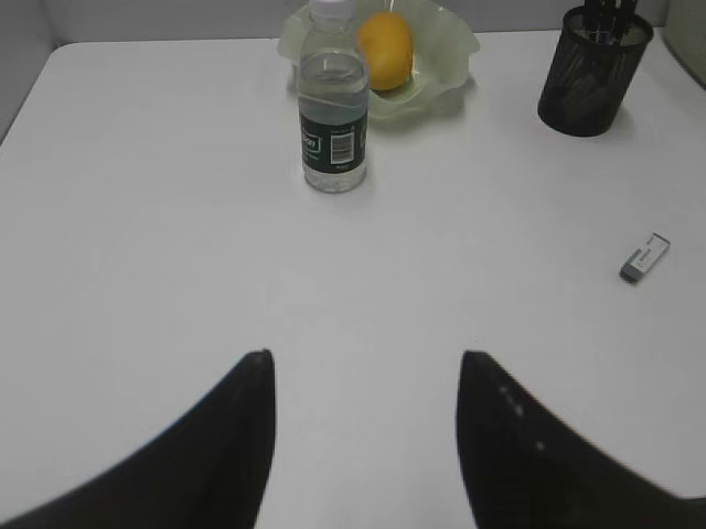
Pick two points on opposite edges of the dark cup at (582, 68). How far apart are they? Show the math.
True size ≈ 7.3 cm
Endpoints: (552, 60), (628, 82)
Size in pixels = √((628 − 552)² + (82 − 60)²) = 79 px
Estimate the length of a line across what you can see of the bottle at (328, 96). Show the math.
True size ≈ 5.5 cm
Endpoints: (299, 96), (367, 96)
Size in pixels = 367 − 299 = 68 px
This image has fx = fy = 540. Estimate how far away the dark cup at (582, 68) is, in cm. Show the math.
Depth = focal length × true size / size in pixels = 540 × 7.3 / 79 = 49.9 cm
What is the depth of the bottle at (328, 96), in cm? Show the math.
Depth = focal length × true size / size in pixels = 540 × 5.5 / 68 = 43.7 cm
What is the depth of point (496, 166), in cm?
52.5
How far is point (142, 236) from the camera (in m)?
0.459
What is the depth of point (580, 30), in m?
0.538
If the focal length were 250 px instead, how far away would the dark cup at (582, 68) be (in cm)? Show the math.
Depth = focal length × true size / size in pixels = 250 × 7.3 / 79 = 23.1 cm
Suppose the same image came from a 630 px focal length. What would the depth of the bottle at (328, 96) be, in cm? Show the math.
Depth = focal length × true size / size in pixels = 630 × 5.5 / 68 = 51.0 cm
